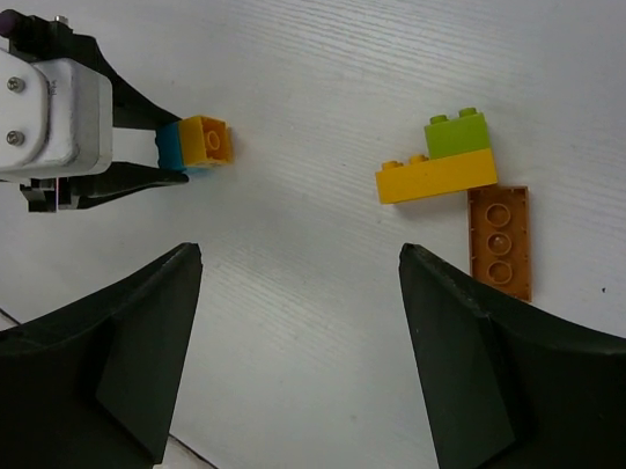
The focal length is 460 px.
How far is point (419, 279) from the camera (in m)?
0.122
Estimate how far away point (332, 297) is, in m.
0.301
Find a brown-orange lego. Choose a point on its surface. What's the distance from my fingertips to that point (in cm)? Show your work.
Where the fingertips would meet: pixel (298, 253), depth ≈ 14.9 cm
Brown-orange lego: pixel (499, 209), depth ≈ 25.2 cm
Ahead = object depth - fingertip depth = 25.2 - 14.9 = 10.3 cm
Right of the fingertips ≈ 11.2 cm
Down from the fingertips ≈ -1.0 cm
Total distance = √(ahead² + right² + down²) = √(10.3² + 11.2² + (-1.0)²) = 15.2 cm
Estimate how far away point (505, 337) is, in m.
0.073
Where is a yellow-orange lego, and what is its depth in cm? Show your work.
Pixel: (424, 178)
Edge pixels: (378, 184), (494, 163)
Size in the image = √((494 - 378)² + (184 - 163)²) = 118 px
Real size ≈ 6.2 cm
Distance = focal length · real size / size in the image = 460 · 6.2 / 118 = 24.2 cm
